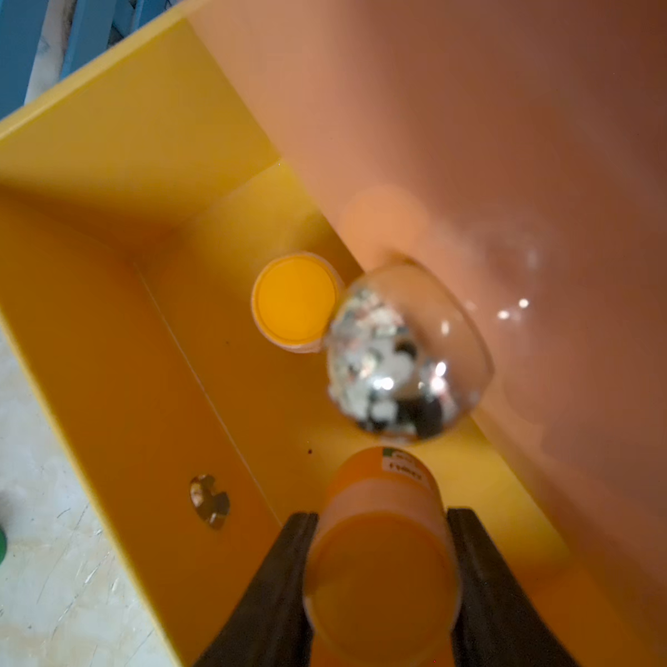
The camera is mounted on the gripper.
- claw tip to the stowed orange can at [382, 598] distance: 24 millimeters
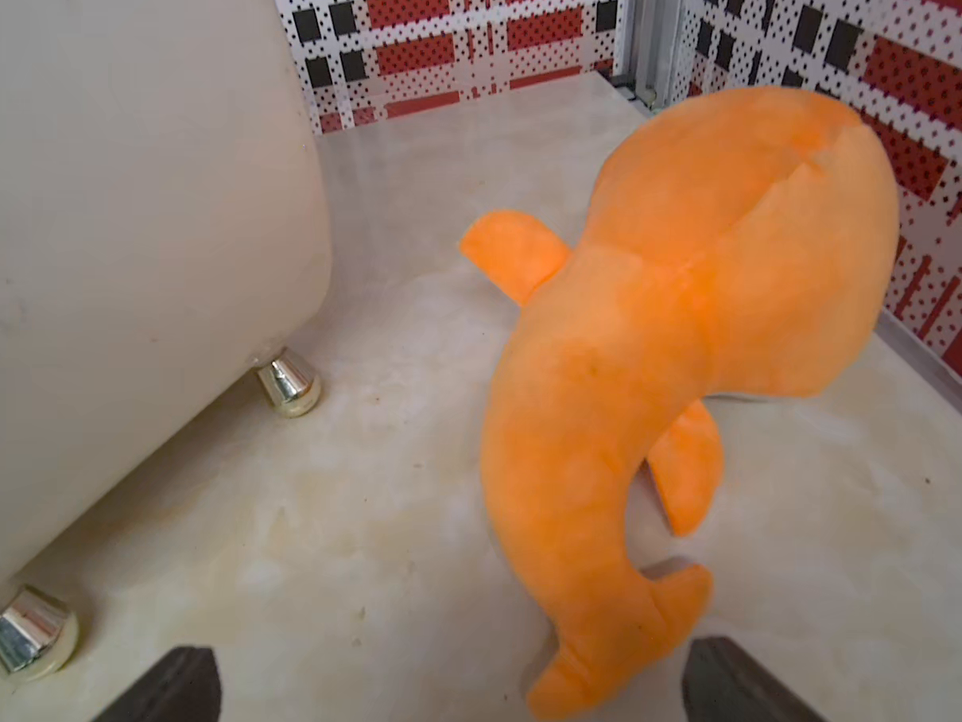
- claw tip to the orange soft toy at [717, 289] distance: 143 millimeters
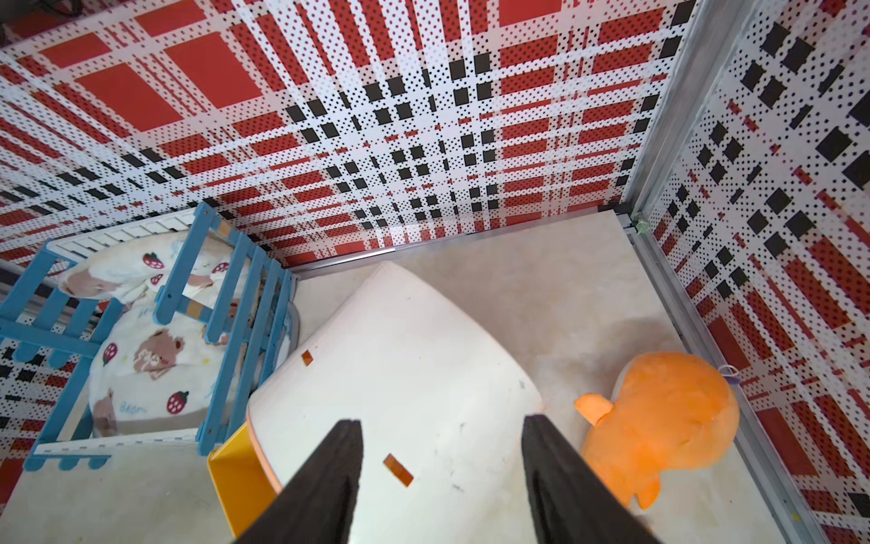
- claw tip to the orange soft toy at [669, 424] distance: 333 millimeters
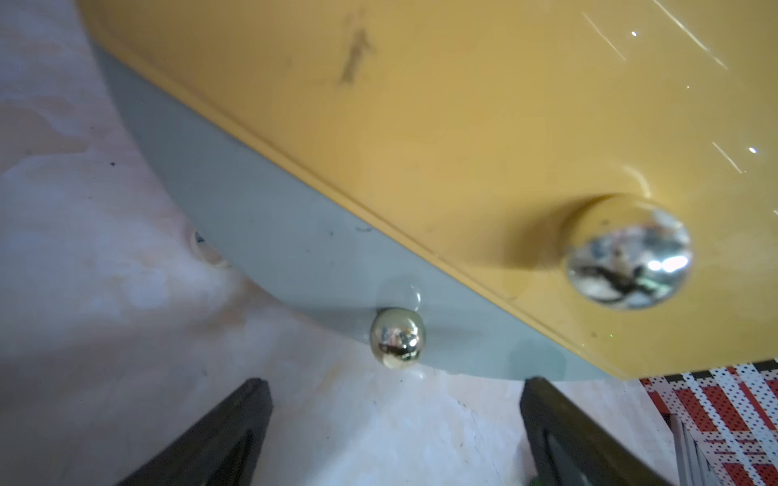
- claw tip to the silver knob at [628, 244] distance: 80 millimeters
